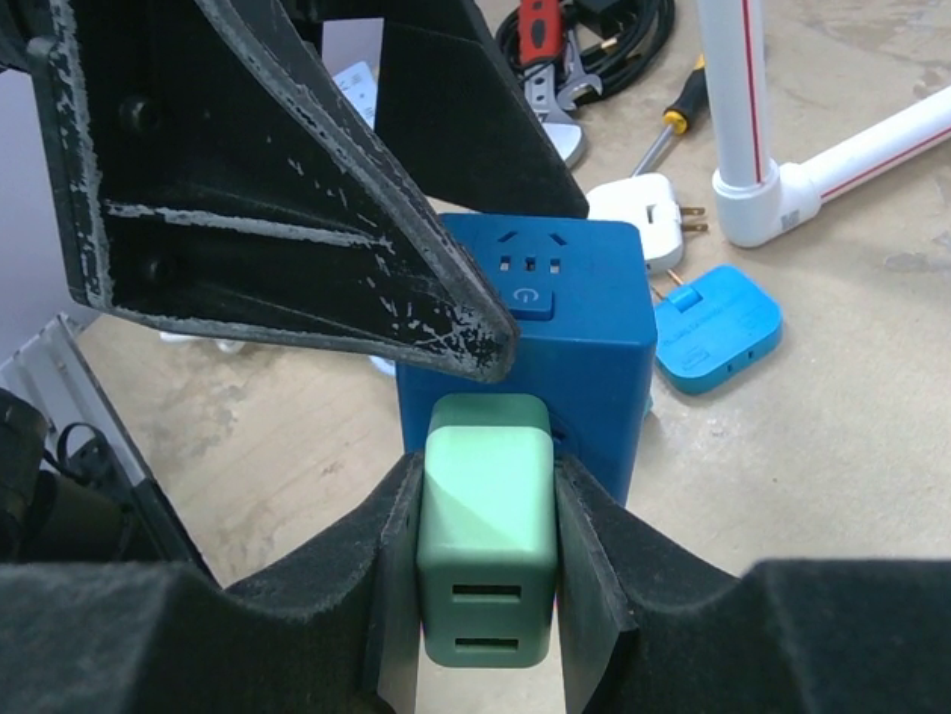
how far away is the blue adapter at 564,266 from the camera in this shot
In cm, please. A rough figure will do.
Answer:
The depth is 16 cm.
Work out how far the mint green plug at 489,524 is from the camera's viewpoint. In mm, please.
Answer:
The mint green plug at 489,524 sits about 116 mm away.
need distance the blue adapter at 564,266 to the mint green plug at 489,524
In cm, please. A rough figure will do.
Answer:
Just about 7 cm.
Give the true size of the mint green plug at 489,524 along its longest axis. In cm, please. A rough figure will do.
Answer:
5 cm.
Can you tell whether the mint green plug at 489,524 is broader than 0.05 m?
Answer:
Nope
